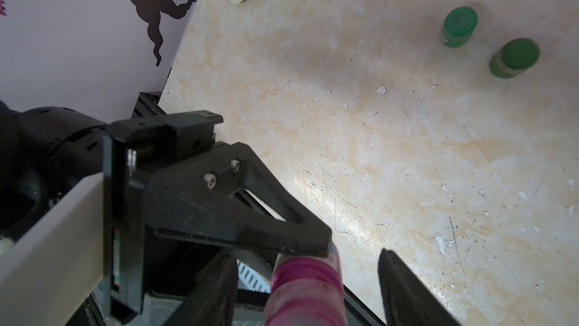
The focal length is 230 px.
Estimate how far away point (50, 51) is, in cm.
41.0
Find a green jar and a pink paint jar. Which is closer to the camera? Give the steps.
Green jar: pixel (459, 25), depth ≈ 26.0 cm
Pink paint jar: pixel (306, 294), depth ≈ 8.6 cm
Compare the depths: 8.6 < 26.0
Answer: pink paint jar
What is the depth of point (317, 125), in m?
0.367
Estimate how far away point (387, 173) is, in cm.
32.0
